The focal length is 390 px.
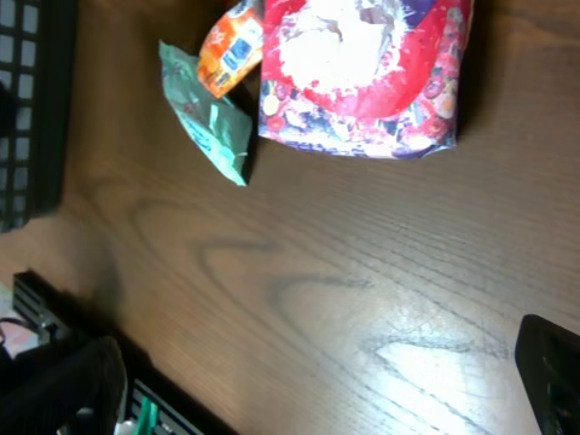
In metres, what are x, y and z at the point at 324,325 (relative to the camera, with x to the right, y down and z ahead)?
(0.028, 0.088, 0.317)

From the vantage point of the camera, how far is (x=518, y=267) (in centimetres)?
23.2

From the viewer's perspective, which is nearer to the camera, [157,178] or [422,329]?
[422,329]

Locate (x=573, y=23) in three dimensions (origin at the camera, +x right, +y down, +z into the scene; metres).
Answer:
(0.154, -0.106, 0.204)

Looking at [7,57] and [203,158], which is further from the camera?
[7,57]

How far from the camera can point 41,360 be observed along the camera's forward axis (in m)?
0.474

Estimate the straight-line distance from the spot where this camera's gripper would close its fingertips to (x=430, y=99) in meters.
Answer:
0.157

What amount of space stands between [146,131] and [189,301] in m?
0.184

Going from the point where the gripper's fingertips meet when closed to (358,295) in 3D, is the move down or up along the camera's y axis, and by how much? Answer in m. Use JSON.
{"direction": "down", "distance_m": 0.025}

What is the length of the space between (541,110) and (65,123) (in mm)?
515

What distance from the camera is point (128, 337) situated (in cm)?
47.8

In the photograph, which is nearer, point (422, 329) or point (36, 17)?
point (422, 329)

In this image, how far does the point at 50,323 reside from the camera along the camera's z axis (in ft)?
1.726

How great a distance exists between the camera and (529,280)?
0.751ft

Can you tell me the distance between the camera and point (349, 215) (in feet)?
0.962

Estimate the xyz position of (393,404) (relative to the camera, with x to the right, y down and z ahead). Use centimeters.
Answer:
(7.8, 13.9, 28.9)

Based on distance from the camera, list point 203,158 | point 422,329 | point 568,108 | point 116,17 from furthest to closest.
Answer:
point 116,17, point 203,158, point 422,329, point 568,108

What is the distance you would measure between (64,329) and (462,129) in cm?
51.3

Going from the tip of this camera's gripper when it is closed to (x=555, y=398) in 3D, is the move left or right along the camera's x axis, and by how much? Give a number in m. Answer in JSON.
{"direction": "right", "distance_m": 0.051}

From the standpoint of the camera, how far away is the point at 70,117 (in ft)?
1.644

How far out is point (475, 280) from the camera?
0.247 m

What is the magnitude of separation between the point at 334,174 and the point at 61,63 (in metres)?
0.381

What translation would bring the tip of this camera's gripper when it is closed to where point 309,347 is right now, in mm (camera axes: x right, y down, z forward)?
(13, 74, 232)

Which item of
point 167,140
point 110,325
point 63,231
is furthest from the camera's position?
point 63,231

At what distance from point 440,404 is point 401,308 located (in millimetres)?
70

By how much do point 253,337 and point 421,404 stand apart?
0.156 m

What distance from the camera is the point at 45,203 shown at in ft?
1.715
